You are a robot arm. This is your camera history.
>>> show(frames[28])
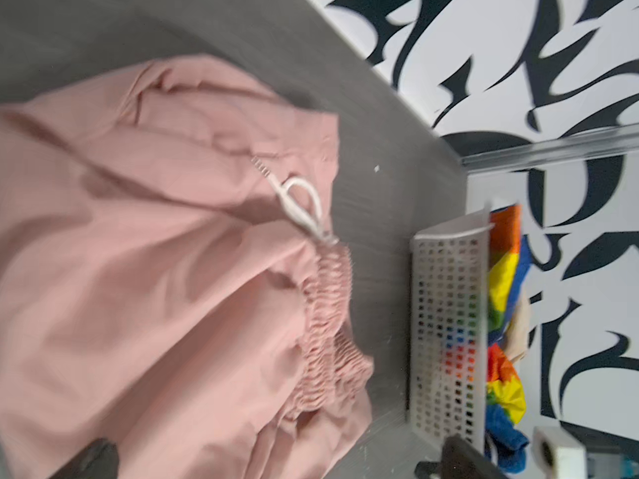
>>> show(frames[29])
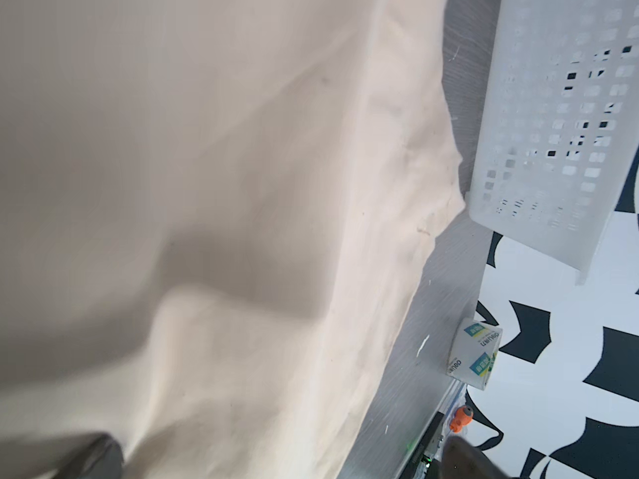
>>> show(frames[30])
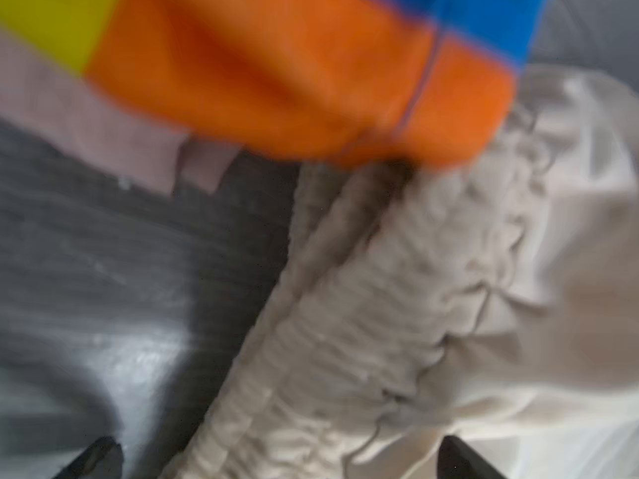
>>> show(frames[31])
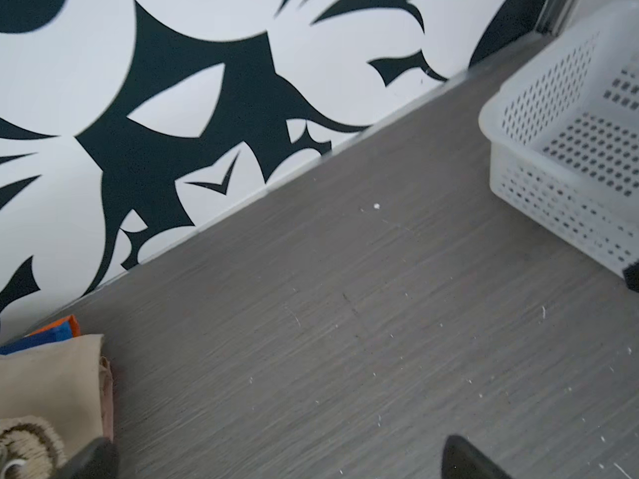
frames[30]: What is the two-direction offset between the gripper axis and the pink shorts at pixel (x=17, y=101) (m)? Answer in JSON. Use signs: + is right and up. {"right_m": -0.051, "up_m": 0.086}
